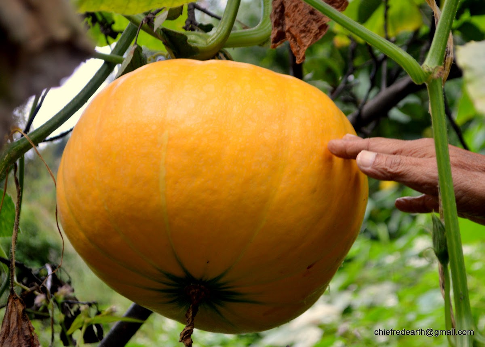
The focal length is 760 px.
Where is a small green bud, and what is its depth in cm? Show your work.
Position in the image: (439, 240)
Opposite edges: (434, 214), (444, 265)
Span in pixels = sqrt((444 - 434)**2 + (265 - 214)**2) = 52 px
Physical span ~ 4.0 cm
Depth = focal length * physical span / span in pixels = 760 * 4.0 / 52 = 58.5 cm
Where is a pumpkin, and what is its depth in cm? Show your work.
Position in the image: (211, 192)
Opposite edges: (64, 153), (357, 229)
Span in pixels = sqrt((357 - 64)**2 + (229 - 153)**2) = 303 px
Physical span ~ 25.1 cm
Depth = focal length * physical span / span in pixels = 760 * 25.1 / 303 = 63.0 cm
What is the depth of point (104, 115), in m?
0.640
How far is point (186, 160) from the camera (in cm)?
61.1
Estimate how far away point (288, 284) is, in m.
0.656
